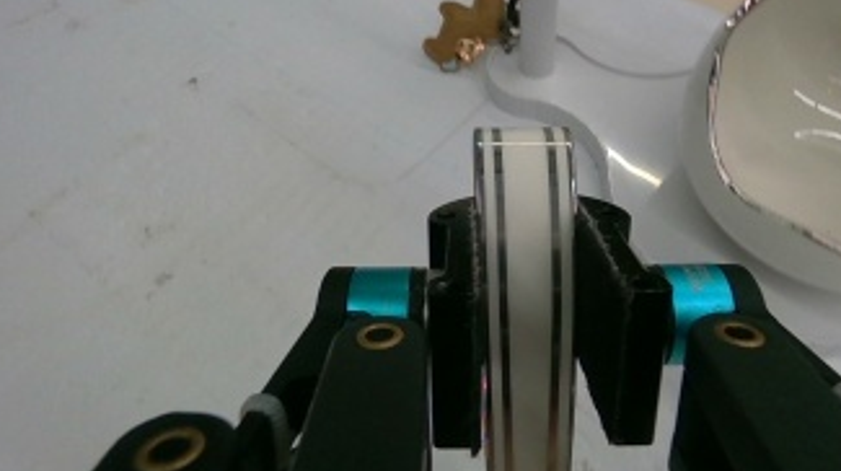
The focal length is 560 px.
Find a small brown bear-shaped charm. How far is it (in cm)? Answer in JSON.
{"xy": [472, 24], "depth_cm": 33.3}
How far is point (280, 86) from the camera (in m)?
0.351
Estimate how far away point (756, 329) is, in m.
0.069
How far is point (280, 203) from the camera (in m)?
0.301
